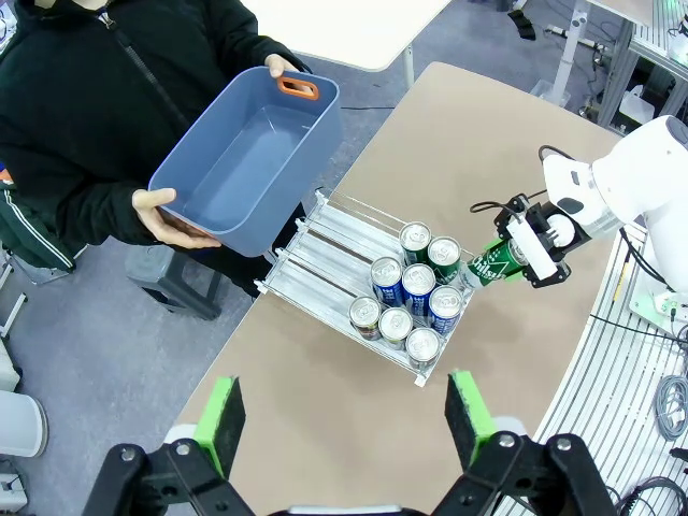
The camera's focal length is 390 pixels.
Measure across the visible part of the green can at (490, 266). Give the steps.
Real size ≈ 4.9 cm
Opposite edges: (482, 252), (498, 279)
Apparent size = sqrt((498 - 482)^2 + (279 - 252)^2) = 31 px
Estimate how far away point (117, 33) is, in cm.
45.1
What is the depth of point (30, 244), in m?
1.592
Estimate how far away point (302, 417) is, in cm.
67.2
